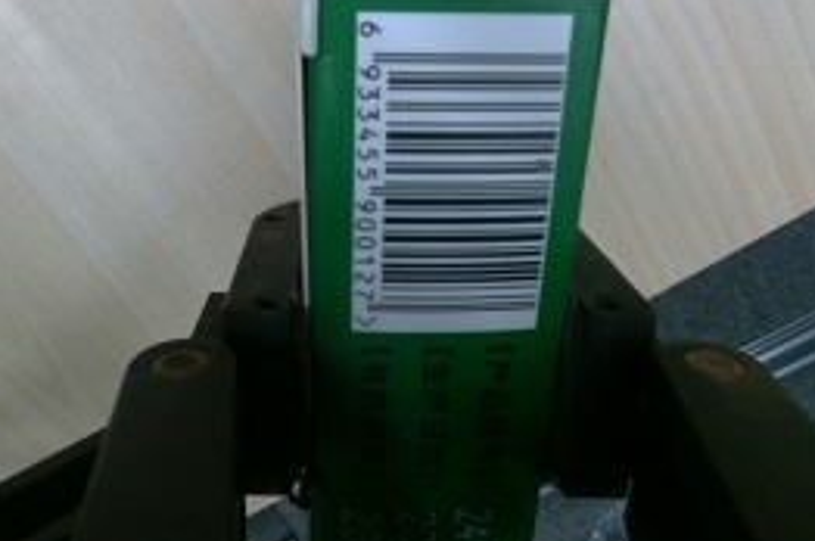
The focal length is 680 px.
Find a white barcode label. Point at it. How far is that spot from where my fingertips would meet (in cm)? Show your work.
Where the fingertips would meet: at (400, 253), depth ≈ 11.2 cm
White barcode label: at (461, 69), depth ≈ 6.8 cm
Ahead = object depth - fingertip depth = 6.8 - 11.2 = -4.4 cm
Right of the fingertips ≈ 0.3 cm
Down from the fingertips ≈ -2.1 cm
Total distance = sqrt(ahead^2 + right^2 + down^2) = sqrt((-4.4)^2 + 0.3^2 + (-2.1)^2) = 4.9 cm
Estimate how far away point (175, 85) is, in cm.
23.4
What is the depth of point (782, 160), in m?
0.25
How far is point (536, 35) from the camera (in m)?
0.07
